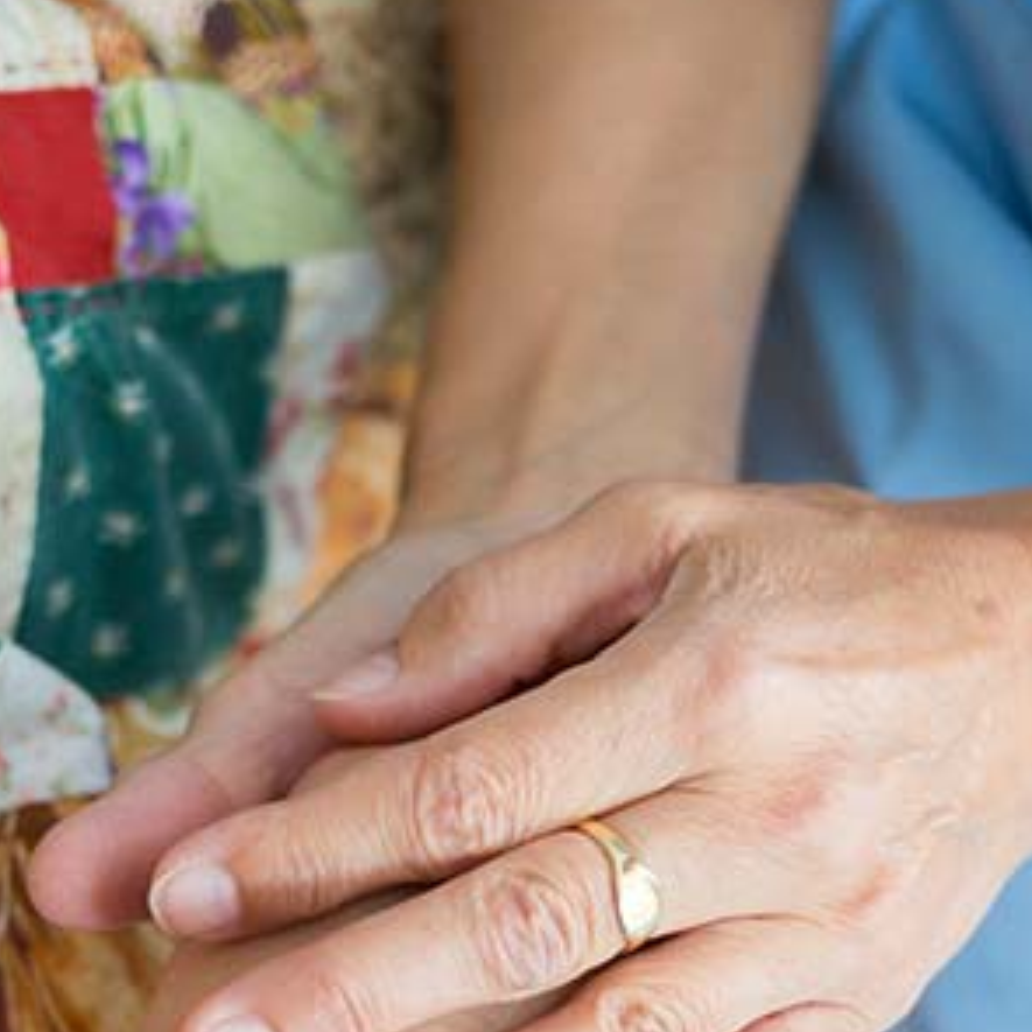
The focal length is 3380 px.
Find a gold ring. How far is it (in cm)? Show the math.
Location: (627, 883)
Edge pixels: (599, 823), (648, 939)
Span in the image = sqrt((648 - 599)**2 + (939 - 823)**2) = 126 px
Physical span ~ 1.9 cm
Depth = focal length * physical span / span in the image = 3380 * 1.9 / 126 = 51.0 cm
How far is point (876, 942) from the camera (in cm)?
53.4
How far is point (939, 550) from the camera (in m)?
0.539
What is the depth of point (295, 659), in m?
0.565
